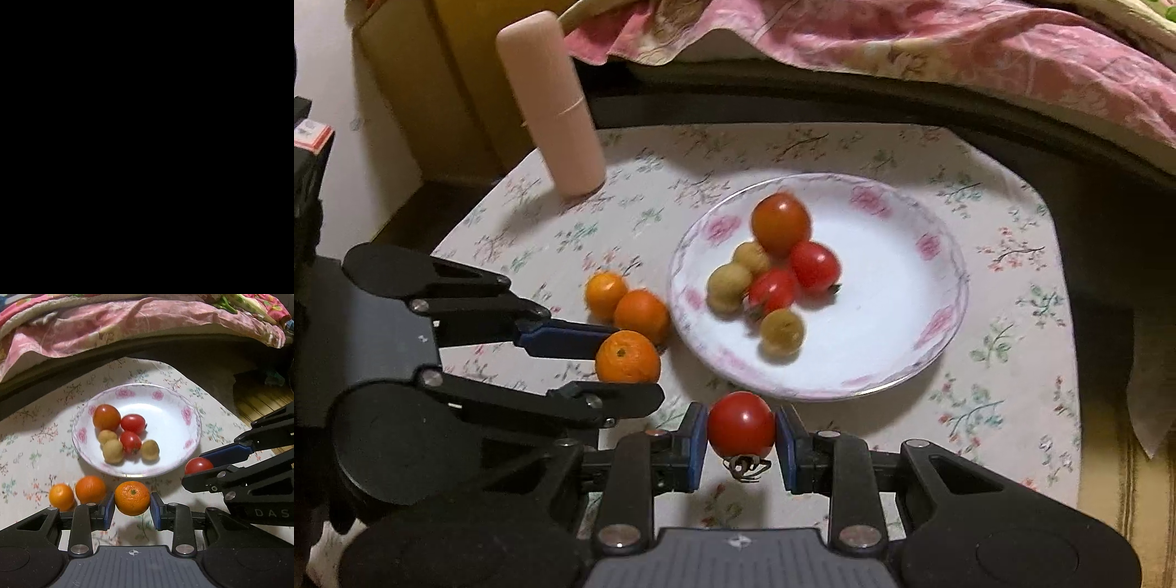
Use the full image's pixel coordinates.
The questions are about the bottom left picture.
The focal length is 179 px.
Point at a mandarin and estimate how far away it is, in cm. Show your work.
Position in the image: (132, 498)
Endpoints: (132, 481), (132, 516)
Size in the image = 516 − 481 = 35 px
True size ≈ 3.1 cm
Distance = focal length × true size ÷ size in the image = 179 × 3.1 ÷ 35 = 15.9 cm
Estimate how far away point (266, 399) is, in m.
0.80
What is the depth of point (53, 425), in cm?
29.6
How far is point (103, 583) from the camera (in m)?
0.04
